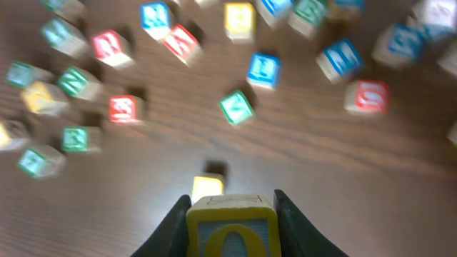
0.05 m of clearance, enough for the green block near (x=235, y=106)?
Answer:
Yep.
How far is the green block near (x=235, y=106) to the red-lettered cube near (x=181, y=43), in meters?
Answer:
~0.099 m.
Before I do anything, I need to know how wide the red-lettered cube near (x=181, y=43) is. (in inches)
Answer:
~1.6 in.
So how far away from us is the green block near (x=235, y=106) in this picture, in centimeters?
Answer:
~26.5 cm.
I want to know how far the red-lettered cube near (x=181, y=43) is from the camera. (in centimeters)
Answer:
~27.3 cm.
